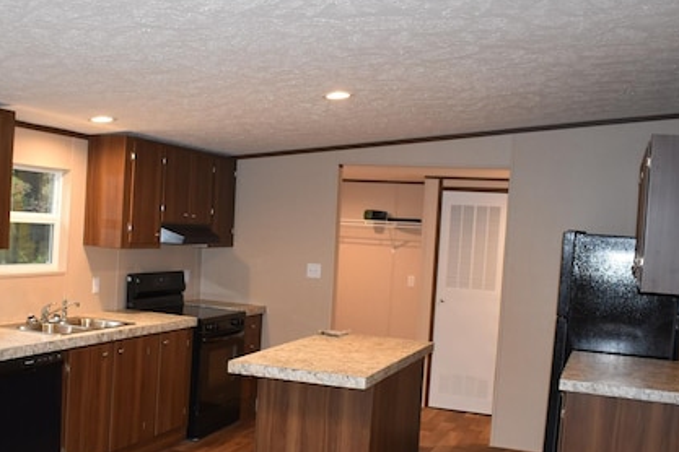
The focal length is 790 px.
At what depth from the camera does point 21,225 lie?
4.80 metres

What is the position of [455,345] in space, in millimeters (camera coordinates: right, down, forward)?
(1017, 1061, 7027)

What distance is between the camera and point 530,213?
5789mm

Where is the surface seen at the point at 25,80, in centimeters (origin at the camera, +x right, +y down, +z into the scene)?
(-142, -66, 350)

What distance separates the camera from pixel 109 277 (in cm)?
551

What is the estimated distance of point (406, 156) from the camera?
6093 millimetres

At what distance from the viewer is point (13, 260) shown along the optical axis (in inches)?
186

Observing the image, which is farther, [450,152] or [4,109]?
[450,152]

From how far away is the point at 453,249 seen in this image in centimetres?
702

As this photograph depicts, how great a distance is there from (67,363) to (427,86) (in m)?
2.38

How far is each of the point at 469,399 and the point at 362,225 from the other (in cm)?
215

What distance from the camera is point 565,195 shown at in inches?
225

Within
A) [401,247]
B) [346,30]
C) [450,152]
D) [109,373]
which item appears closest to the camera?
[346,30]

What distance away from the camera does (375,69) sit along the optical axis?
3591 mm

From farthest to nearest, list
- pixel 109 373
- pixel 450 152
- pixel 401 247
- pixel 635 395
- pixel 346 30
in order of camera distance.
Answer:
pixel 401 247, pixel 450 152, pixel 109 373, pixel 635 395, pixel 346 30

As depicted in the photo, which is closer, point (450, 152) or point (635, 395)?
point (635, 395)

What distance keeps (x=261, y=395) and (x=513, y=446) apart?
8.56ft

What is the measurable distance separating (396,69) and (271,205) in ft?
10.1

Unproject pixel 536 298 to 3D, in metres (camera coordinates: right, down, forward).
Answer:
(1.40, 0.52, 5.74)

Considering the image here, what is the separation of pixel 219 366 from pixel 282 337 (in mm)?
923

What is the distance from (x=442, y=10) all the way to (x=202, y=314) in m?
3.49

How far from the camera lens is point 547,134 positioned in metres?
5.76

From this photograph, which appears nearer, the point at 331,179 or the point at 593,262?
the point at 593,262
